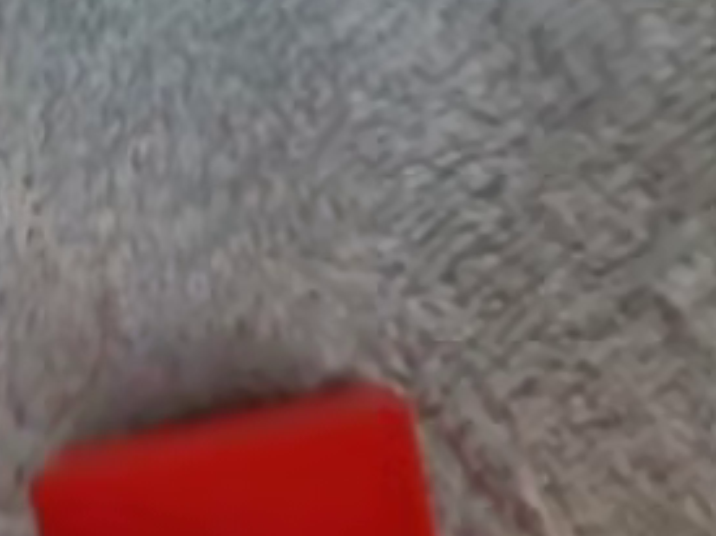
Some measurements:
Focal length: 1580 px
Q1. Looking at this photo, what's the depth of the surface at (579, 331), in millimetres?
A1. 204 mm.

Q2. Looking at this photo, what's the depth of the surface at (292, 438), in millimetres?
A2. 159 mm.

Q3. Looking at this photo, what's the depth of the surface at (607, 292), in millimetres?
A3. 204 mm.

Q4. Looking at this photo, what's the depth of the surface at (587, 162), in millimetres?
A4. 204 mm.

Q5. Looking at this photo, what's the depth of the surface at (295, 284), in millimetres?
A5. 200 mm.

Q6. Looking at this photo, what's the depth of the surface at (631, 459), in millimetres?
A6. 204 mm.

